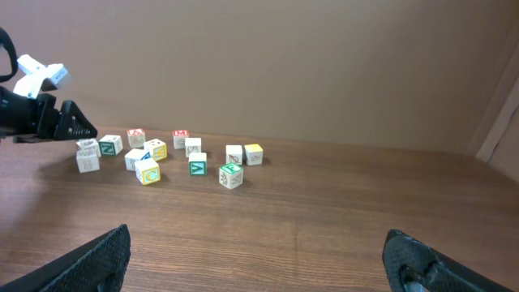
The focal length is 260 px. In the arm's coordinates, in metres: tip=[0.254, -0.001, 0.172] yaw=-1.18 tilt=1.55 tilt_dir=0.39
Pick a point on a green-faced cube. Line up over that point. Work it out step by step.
Green-faced cube: at (197, 157)
Going straight down, the gripper lands: below the picture
Error right in the picture ~ -0.097 m
Error up in the picture ~ 0.343 m
Picture right, in the arm's axes = (cos(yaw), sin(yaw)) = (cos(-1.18), sin(-1.18)) = (0.381, -0.925)
Picture up, in the arm's axes = (-sin(yaw), cos(yaw)) = (0.925, 0.381)
Move = error right * picture right + error up * picture up = -0.097 * (0.381, -0.925) + 0.343 * (0.925, 0.381) = (0.280, 0.220) m
Goal = tip + move = (0.254, -0.001) + (0.280, 0.220) = (0.534, 0.219) m
Distance to move = sqrt(0.280**2 + 0.220**2) = 0.356 m
Lined up before moving (within 0.02 m)? 0.356 >= 0.02, so no
